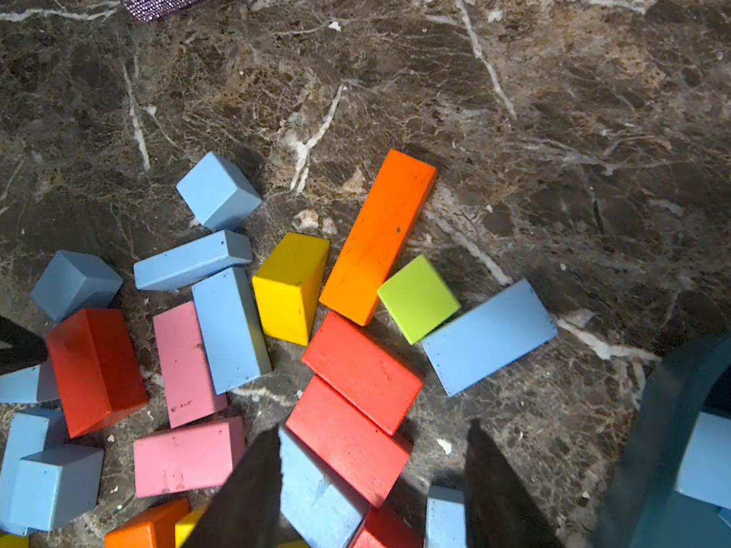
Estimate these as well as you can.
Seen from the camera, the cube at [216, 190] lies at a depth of 23 centimeters.
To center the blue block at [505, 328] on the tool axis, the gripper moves 7 centimeters to the right and 5 centimeters down.
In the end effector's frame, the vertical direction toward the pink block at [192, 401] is down.
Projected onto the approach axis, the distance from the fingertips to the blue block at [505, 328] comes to 9 centimeters.
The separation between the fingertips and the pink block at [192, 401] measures 17 centimeters.
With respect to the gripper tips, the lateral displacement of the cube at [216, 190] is 9 centimeters to the left.
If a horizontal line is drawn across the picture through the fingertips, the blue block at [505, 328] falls above it.
